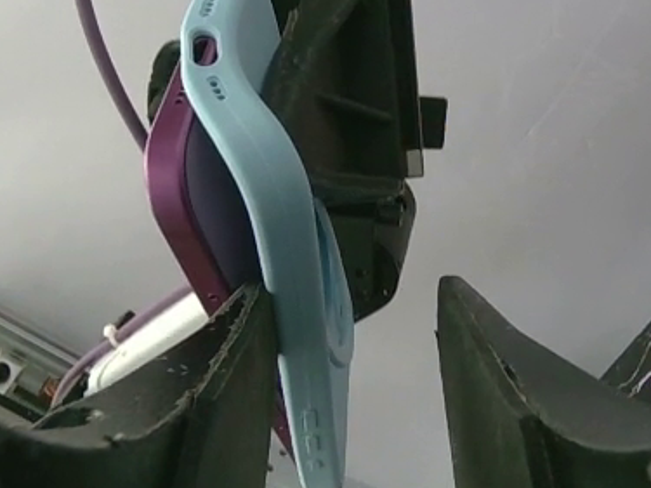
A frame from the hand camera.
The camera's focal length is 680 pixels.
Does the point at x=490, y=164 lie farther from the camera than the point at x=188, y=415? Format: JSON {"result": true}
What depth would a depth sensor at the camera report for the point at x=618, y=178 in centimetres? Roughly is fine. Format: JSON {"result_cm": 69}
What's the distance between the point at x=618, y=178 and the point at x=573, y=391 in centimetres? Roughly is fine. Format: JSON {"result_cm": 67}
